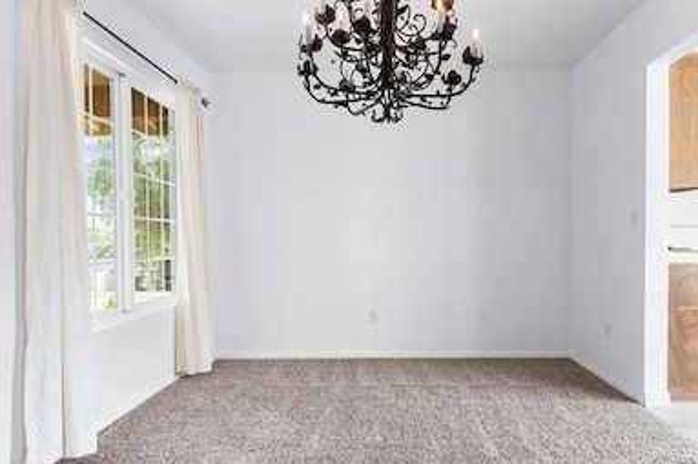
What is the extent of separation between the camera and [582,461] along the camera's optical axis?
262 centimetres

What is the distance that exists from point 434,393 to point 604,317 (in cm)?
148

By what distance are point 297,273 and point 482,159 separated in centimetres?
196

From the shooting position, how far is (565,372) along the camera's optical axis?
14.3 ft

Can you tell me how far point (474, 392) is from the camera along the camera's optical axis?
3.87 meters

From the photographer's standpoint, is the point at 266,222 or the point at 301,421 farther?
the point at 266,222

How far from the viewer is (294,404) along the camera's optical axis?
3644 mm

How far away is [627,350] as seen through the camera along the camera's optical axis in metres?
3.75

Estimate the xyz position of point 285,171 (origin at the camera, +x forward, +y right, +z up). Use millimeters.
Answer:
(5114, -564, 539)

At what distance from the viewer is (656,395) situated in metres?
3.46

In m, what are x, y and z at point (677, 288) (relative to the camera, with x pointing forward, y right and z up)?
(3.58, 2.17, -0.37)

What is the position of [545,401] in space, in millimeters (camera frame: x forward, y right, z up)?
(3607, 1302, -1118)

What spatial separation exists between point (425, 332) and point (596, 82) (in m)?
2.53

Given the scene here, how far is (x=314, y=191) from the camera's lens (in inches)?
201

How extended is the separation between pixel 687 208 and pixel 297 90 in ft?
14.1

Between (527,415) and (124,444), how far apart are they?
2.27 meters

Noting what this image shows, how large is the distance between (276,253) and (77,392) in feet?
8.65

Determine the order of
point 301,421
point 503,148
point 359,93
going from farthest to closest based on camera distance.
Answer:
point 503,148 → point 301,421 → point 359,93

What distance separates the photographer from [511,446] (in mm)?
2828

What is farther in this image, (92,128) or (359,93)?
(92,128)

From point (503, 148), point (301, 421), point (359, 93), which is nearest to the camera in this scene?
point (359, 93)

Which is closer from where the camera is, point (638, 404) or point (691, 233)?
point (638, 404)

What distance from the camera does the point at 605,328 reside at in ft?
13.6
